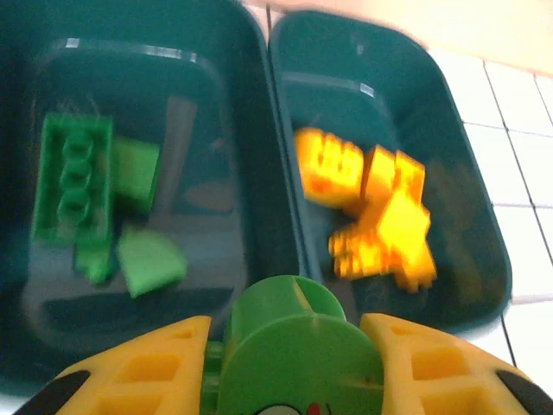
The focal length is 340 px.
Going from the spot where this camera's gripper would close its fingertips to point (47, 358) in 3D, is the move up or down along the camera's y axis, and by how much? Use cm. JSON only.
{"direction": "down", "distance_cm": 4.4}

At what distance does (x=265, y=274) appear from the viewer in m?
0.222

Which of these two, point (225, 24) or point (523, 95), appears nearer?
point (225, 24)

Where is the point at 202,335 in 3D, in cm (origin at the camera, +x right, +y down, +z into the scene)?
(-1.6, 2.9, 7.7)

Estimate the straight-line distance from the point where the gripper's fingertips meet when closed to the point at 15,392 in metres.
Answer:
0.110

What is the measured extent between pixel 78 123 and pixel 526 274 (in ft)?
1.336

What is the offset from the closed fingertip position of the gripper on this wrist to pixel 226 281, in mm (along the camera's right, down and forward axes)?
(-34, 14, 138)

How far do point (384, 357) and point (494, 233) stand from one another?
22.8 cm

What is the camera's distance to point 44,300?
0.190 metres

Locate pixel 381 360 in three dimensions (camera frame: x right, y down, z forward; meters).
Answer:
(0.022, 0.031, 0.069)

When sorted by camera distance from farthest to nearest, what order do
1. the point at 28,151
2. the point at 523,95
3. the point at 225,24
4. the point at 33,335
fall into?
the point at 523,95
the point at 225,24
the point at 28,151
the point at 33,335

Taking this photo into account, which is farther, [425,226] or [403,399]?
[425,226]

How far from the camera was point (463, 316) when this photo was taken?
0.232m

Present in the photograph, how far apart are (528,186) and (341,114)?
0.250m

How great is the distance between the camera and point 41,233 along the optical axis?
0.512ft

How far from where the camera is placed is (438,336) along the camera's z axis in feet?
0.239

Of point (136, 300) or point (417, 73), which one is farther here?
point (417, 73)

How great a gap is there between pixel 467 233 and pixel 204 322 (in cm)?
24.9

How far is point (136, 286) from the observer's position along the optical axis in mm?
183

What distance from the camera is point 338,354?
2.60 inches

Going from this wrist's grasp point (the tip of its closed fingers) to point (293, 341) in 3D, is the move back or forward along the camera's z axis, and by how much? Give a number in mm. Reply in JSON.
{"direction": "back", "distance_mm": 27}

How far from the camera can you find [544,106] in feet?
1.515

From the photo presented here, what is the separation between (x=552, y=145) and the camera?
436 millimetres

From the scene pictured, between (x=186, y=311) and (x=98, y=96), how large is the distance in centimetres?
16.3

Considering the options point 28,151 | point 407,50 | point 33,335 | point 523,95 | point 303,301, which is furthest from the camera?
point 523,95

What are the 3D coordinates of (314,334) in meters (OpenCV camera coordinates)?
(0.008, 0.024, 0.067)

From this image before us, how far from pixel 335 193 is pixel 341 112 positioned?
10.1cm
